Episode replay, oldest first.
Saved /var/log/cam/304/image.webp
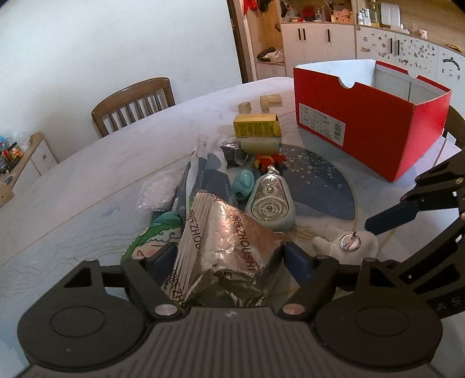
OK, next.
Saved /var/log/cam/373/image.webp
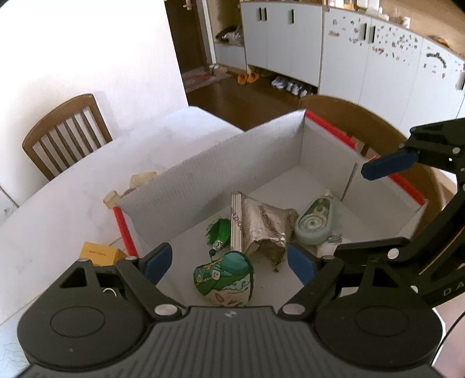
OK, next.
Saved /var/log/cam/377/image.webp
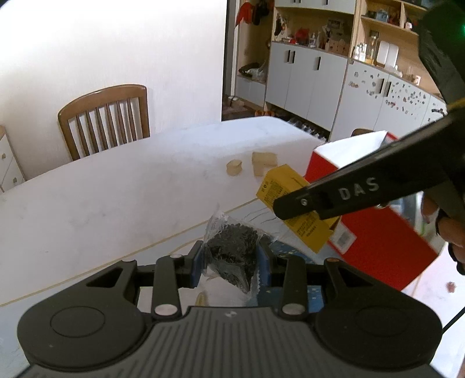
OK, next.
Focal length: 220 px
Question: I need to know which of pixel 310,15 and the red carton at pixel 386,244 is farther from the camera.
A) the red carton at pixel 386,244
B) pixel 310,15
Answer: B)

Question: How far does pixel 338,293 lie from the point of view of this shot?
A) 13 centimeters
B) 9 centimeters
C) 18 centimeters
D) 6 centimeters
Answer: D)

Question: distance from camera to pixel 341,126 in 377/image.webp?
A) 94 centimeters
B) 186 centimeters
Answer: B)

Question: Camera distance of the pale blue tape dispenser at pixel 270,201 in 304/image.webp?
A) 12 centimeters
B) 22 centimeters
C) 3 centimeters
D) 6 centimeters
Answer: B)

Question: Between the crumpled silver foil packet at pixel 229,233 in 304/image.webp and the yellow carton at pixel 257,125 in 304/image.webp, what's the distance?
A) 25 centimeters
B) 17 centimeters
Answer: A)

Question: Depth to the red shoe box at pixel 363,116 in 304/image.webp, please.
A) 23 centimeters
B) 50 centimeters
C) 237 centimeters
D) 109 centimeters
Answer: A)

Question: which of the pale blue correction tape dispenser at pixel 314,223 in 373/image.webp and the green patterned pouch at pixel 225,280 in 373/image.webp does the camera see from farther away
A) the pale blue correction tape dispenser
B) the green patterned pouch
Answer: A)

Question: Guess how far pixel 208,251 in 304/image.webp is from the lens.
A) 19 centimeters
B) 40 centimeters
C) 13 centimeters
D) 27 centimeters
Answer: C)

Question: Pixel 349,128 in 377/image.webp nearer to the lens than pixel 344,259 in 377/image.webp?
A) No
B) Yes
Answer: A)

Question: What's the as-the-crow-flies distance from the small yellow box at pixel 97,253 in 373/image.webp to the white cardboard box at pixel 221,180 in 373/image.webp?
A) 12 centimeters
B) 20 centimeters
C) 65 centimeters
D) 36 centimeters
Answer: B)

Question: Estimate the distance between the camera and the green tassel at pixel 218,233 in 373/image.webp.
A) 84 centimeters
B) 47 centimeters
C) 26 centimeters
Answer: C)

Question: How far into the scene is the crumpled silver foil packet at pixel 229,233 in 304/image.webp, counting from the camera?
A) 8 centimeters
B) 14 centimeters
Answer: B)

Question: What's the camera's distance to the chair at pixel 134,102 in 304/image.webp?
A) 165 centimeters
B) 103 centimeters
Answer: B)

